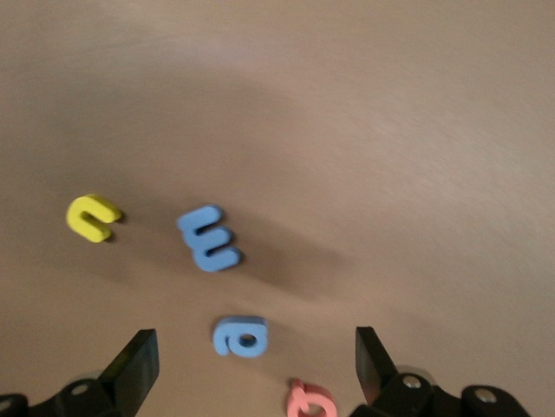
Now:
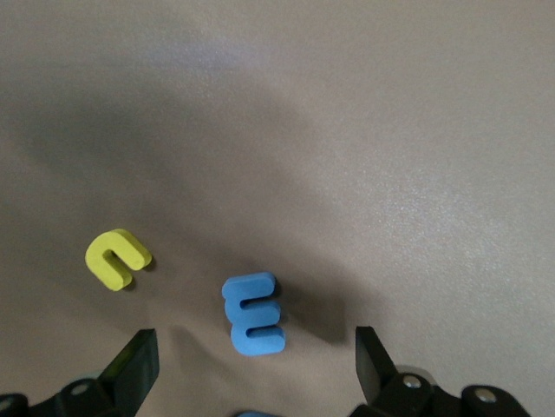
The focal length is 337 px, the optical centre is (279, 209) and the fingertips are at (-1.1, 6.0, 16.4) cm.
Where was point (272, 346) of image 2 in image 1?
[228, 260]
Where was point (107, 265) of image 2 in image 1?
[86, 223]
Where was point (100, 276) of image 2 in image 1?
[81, 233]
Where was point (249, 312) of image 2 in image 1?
[203, 237]
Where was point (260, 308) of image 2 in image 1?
[212, 233]
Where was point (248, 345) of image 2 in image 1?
[209, 263]
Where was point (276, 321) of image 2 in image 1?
[227, 241]
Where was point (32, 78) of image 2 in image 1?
out of view
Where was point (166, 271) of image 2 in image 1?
[135, 221]
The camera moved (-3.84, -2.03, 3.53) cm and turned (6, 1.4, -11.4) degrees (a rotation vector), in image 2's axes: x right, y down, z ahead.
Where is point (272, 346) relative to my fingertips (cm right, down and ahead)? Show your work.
Same point in image 1: (228, 260)
Lens distortion: small
Without the rotation = (228, 260) rotated by (-6, -1.4, 11.4) degrees = (206, 285)
Parallax in x = 206 - 272 = -66 px
Pixels from centre = 206 - 279 = -73 px
Depth = (focal length × move right - pixels from centre × move ahead) / parallax = (337 × (-3.84) - (-73) × 3.53) / (-66) = (-1294.08 - (-257.69)) / (-66) = -1036.39 / (-66) = 15.7 cm
Right of the camera = (x - centre x) × depth / focal length = (272 - 279) × 15.7 / 337 = -0.3 cm
Down from the camera = (y - centre y) × depth / focal length = (346 - 209) × 15.7 / 337 = 6.4 cm
From the fingertips = (right, down, depth) - fingertips = (-0.3, 6.4, 15.7) - (-1.1, 6.0, 16.4) = (0.8, 0.4, -0.7) cm
Between the fingers? yes
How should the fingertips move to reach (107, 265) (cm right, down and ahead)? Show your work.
Same point in image 1: (86, 223)
Lens distortion: small
Without the rotation = (86, 223) rotated by (-6, -1.4, 11.4) degrees = (72, 219)
Parallax in y = 219 - 265 = -46 px
Pixels from centre = 219 - 209 = 10 px
Depth = (focal length × move down - pixels from centre × move ahead) / parallax = (337 × (-2.03) - 10 × 3.53) / (-46) = (-684.11 - 35.3) / (-46) = -719.41 / (-46) = 15.6 cm
Right of the camera = (x - centre x) × depth / focal length = (107 - 279) × 15.6 / 337 = -8.0 cm
Down from the camera = (y - centre y) × depth / focal length = (265 - 209) × 15.6 / 337 = 2.6 cm
From the fingertips = (right, down, depth) - fingertips = (-8.0, 2.6, 15.6) - (-1.1, 6.0, 16.4) = (-6.9, -3.4, -0.8) cm
Between the fingers? no
